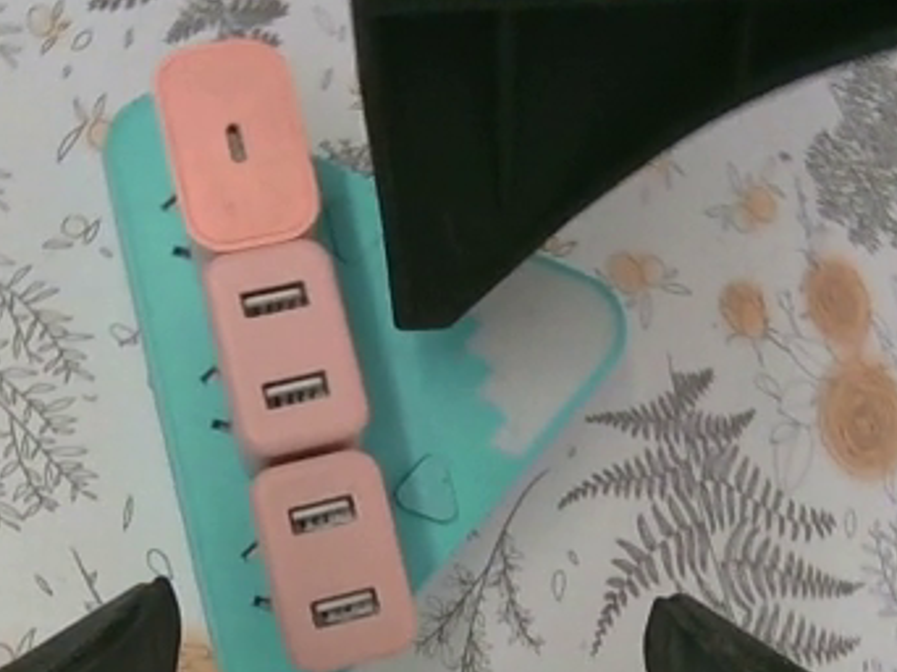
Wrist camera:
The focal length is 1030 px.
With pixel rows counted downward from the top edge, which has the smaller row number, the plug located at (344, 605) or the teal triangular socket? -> the teal triangular socket
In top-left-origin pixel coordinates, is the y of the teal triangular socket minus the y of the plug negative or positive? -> negative
